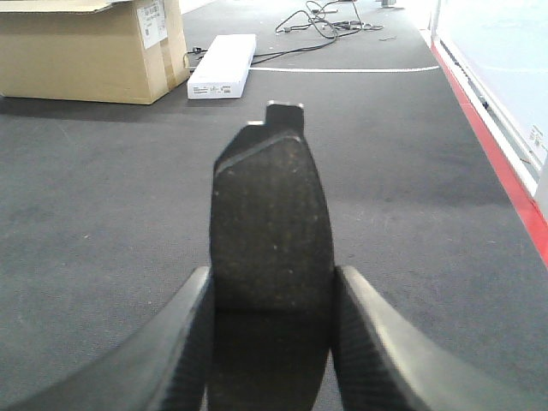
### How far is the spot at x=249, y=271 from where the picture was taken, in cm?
12.0 cm

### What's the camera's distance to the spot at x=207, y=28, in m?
1.968 m

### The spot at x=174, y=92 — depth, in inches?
46.1 in

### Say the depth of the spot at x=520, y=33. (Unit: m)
0.825 m

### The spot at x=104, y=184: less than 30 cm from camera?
no

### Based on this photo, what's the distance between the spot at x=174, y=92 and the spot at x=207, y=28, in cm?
93.1 cm

